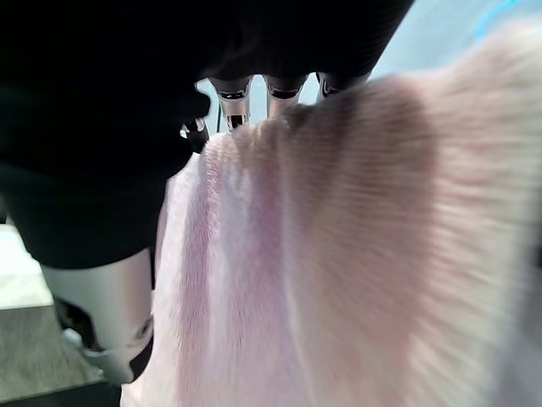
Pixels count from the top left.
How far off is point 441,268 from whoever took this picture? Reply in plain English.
It's roughly 0.105 meters from the lens.
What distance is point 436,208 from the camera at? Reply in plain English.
I'd estimate 0.109 meters.
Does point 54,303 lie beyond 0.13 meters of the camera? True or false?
False
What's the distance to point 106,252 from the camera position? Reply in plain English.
Estimated at 0.072 meters.
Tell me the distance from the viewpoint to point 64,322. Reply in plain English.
The camera is 0.079 meters from point 64,322.
